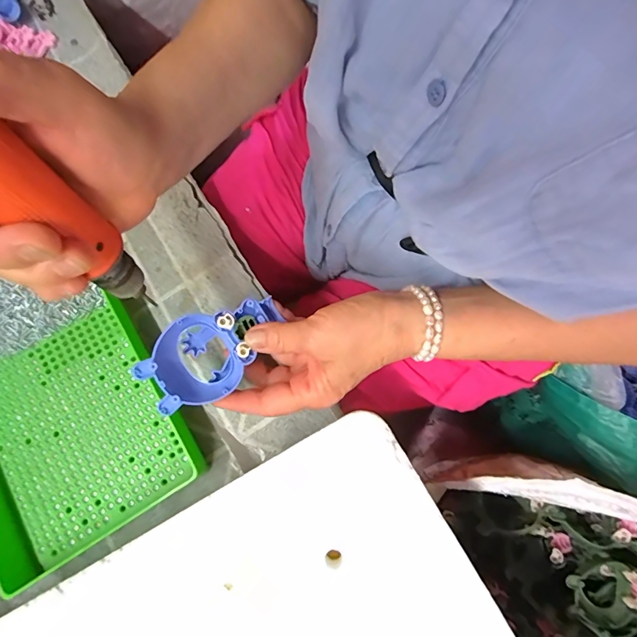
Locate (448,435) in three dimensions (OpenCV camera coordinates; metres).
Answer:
(0.272, 0.245, 0.838)

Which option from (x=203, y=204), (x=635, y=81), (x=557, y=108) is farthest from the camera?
(x=203, y=204)

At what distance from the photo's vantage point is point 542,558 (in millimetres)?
408

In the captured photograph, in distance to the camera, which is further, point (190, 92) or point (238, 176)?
point (238, 176)

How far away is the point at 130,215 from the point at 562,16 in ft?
0.720

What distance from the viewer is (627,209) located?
0.157 meters

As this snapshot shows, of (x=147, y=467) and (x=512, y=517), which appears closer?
(x=147, y=467)

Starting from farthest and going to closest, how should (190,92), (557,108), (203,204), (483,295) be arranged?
(203,204)
(483,295)
(190,92)
(557,108)

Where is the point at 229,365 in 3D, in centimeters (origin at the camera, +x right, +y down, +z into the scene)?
(-6.7, 3.5, 30.2)

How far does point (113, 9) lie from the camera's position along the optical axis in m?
0.554

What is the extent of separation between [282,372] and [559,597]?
35.6 cm

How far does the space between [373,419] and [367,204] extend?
0.170m

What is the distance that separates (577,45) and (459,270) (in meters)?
0.114

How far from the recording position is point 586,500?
1.115 feet

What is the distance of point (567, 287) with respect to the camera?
0.202 metres

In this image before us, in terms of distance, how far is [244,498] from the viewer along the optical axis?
273 millimetres

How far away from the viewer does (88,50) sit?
41.4cm

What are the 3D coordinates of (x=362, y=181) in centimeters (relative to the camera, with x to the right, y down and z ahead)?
(3.6, -11.1, 32.9)

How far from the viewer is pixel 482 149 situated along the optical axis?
198mm

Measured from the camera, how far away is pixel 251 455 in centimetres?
31.5

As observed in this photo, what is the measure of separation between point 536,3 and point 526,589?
1.519 feet

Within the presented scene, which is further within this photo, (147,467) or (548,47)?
(147,467)

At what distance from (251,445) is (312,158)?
0.276m
